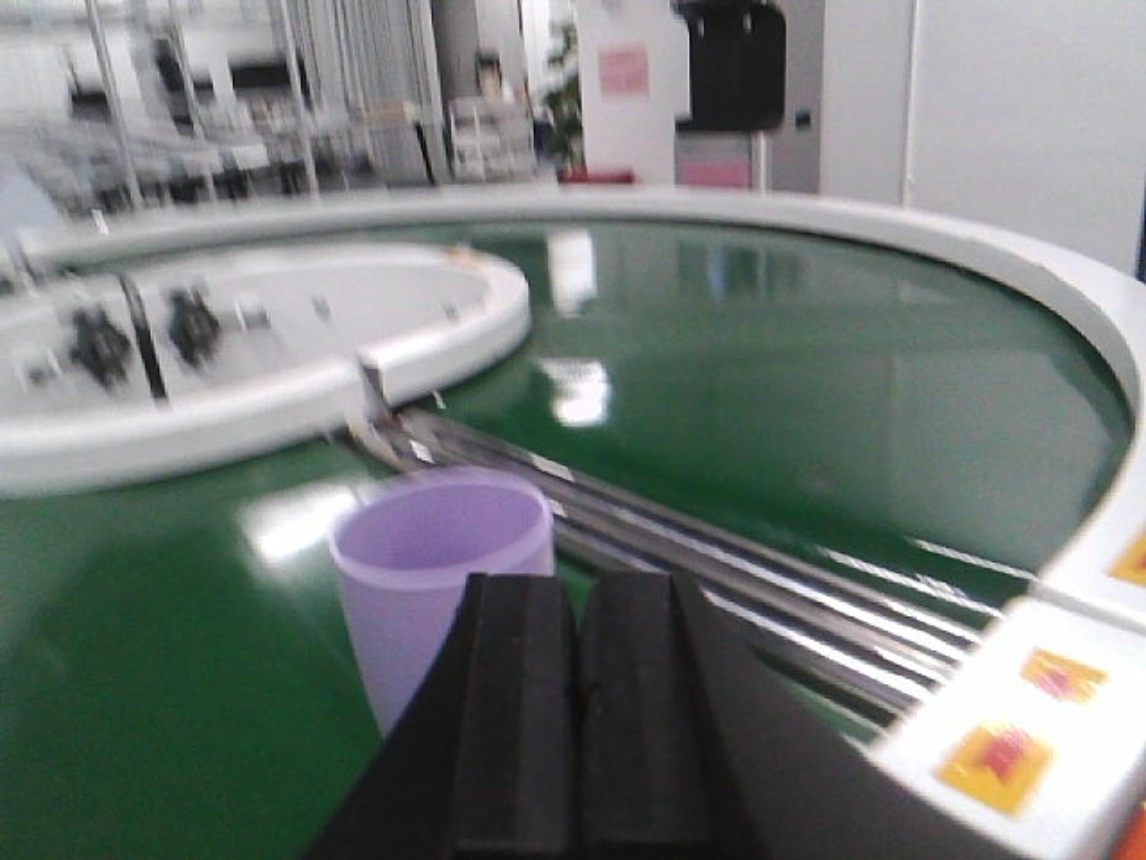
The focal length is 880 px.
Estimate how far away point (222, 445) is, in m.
0.637
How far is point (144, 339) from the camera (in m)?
1.073
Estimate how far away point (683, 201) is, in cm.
145.1
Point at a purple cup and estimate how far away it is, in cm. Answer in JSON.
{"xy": [436, 527], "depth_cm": 34.7}
